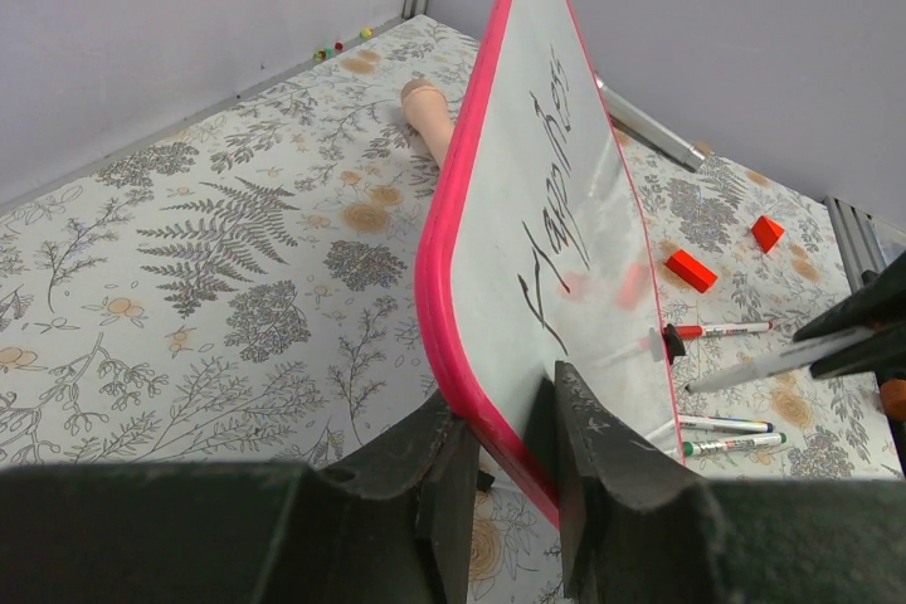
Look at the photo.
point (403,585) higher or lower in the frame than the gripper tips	lower
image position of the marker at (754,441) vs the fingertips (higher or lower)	lower
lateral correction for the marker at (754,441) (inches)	7 right
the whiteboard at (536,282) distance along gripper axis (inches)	1
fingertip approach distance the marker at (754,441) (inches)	4
